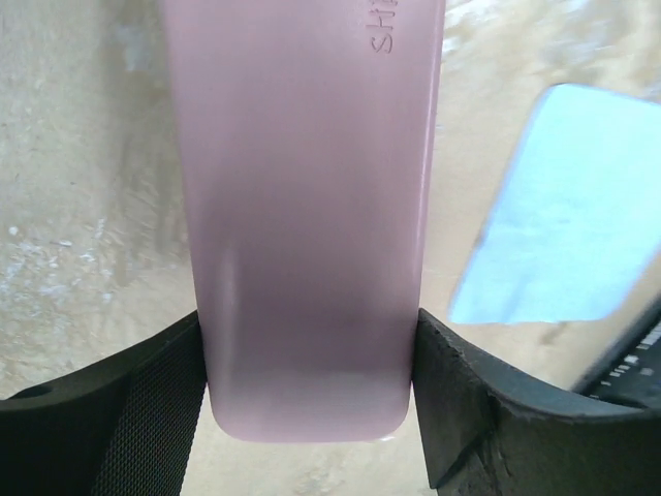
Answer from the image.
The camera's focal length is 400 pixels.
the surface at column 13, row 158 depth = 5 inches
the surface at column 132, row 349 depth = 4 inches
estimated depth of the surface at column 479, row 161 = 7 inches
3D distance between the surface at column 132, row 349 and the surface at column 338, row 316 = 2 inches
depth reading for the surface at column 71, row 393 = 3 inches
